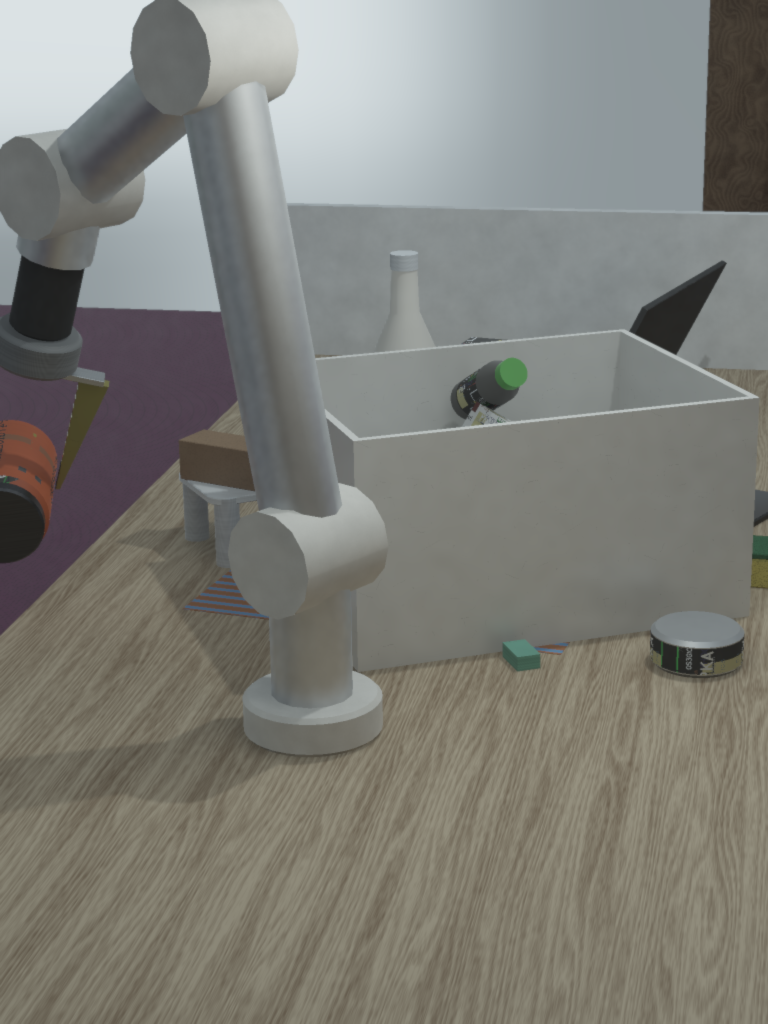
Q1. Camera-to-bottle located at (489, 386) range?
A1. 2.01 m.

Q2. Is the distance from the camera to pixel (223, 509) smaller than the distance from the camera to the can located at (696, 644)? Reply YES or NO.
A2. NO.

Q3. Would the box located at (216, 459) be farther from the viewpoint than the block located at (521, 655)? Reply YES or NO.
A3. YES.

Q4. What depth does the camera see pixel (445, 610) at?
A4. 1.85 m.

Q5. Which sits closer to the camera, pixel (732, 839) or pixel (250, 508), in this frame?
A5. Pixel (732, 839).

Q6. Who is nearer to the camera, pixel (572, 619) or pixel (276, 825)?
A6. Pixel (276, 825).

